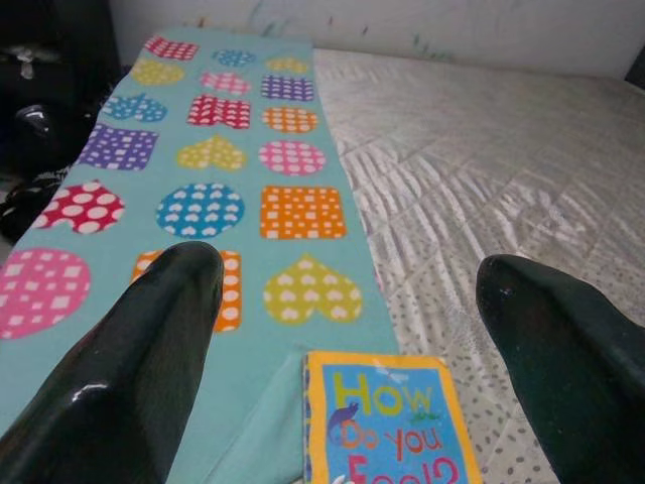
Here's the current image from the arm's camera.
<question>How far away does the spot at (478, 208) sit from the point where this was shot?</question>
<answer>718 mm</answer>
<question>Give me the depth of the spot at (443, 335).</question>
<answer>493 mm</answer>
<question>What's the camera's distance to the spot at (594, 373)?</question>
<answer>62 mm</answer>
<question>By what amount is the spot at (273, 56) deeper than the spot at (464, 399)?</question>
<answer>691 mm</answer>
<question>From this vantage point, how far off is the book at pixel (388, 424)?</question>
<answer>387 mm</answer>
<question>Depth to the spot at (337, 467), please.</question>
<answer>348 mm</answer>
